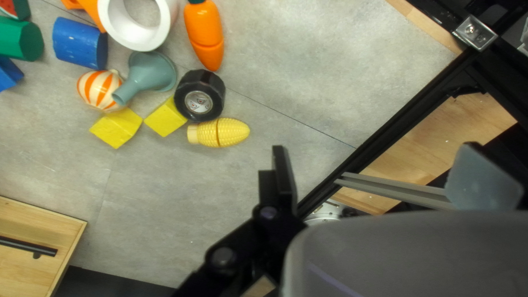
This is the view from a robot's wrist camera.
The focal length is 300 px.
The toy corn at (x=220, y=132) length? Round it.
3 inches.
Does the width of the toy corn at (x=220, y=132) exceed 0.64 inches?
Yes.
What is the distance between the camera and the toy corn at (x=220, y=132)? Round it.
14 inches.
